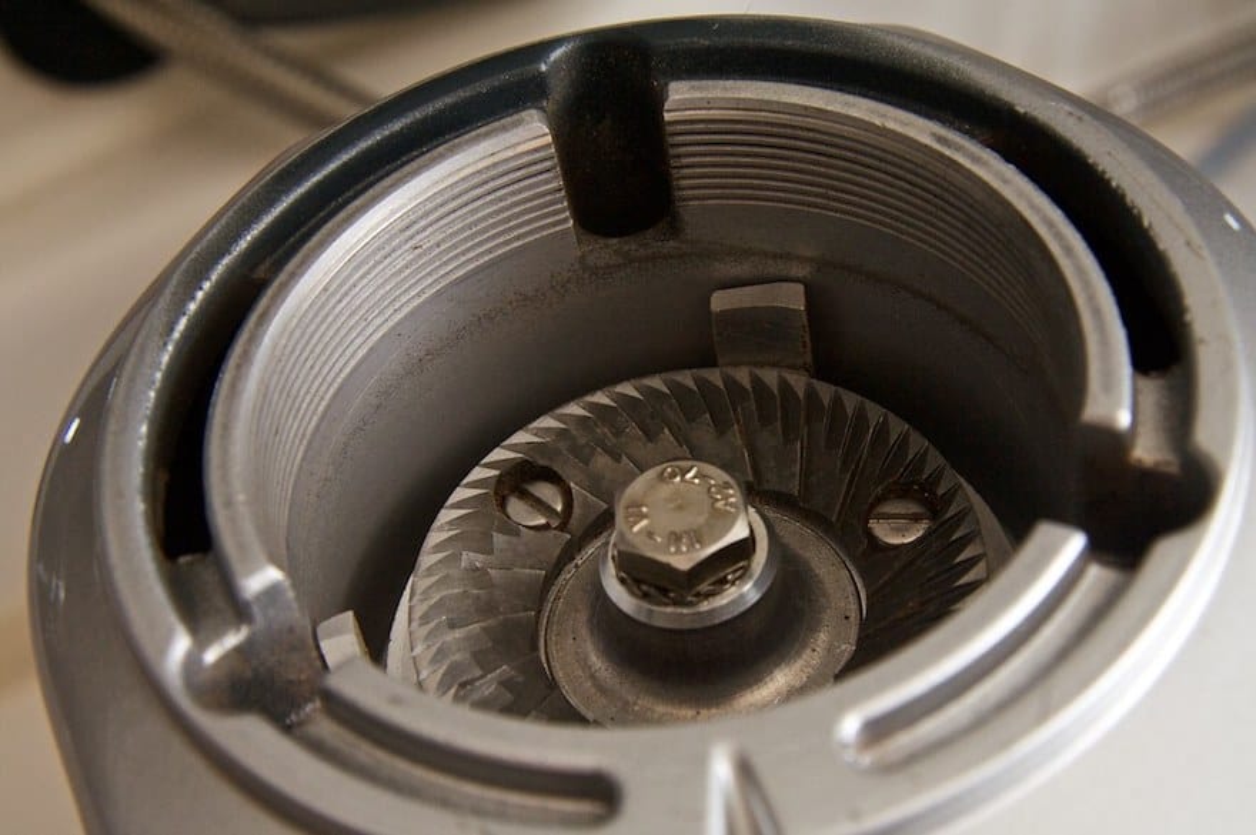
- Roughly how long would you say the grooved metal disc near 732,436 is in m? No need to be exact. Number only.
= 0.06
